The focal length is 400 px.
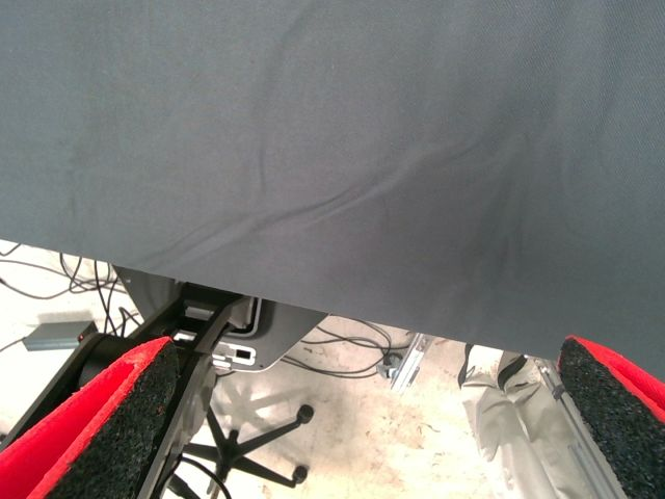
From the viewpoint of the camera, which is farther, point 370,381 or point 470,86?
point 370,381

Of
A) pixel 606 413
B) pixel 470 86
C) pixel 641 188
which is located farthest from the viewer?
pixel 641 188

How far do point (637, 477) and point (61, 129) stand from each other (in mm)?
291

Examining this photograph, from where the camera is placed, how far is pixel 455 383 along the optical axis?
1451mm

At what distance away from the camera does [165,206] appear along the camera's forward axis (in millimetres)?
250

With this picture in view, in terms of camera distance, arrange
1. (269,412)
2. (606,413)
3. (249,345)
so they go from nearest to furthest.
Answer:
(606,413) → (249,345) → (269,412)

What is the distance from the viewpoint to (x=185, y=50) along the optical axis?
0.690 ft

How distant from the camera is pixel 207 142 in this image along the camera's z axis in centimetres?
23.2

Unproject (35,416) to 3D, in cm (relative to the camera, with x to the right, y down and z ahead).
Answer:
(-33.9, 18.0, 44.9)

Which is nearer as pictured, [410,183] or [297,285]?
[410,183]

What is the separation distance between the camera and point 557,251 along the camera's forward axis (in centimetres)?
25.2

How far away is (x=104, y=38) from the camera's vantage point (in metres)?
0.21

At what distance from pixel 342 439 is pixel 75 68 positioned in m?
1.61

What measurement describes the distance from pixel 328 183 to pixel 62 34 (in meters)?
0.16

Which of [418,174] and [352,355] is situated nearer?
[418,174]

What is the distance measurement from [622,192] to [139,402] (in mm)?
269

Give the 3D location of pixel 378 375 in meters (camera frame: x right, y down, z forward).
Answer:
(0.157, 0.425, 1.438)

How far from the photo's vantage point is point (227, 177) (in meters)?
0.24

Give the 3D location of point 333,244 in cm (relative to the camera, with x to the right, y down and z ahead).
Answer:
(-0.1, -0.8, 25.8)

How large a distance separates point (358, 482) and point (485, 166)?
1.79 m

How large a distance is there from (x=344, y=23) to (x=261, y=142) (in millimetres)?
77

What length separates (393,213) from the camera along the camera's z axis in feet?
0.81

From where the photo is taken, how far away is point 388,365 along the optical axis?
54.39 inches
